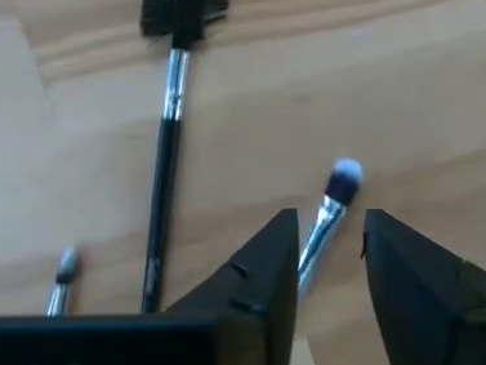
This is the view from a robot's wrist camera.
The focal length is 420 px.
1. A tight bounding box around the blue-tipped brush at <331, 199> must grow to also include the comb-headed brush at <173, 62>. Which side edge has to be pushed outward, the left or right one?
left
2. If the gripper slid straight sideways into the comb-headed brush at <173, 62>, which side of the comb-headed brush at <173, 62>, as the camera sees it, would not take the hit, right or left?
left
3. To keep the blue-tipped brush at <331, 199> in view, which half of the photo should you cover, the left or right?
left
